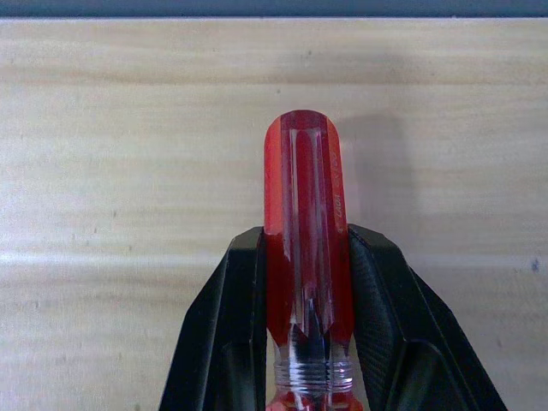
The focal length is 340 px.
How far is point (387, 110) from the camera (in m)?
0.13
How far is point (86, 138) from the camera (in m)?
0.13
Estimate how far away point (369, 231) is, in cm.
8.8
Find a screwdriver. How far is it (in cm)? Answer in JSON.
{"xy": [306, 257], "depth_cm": 8.3}
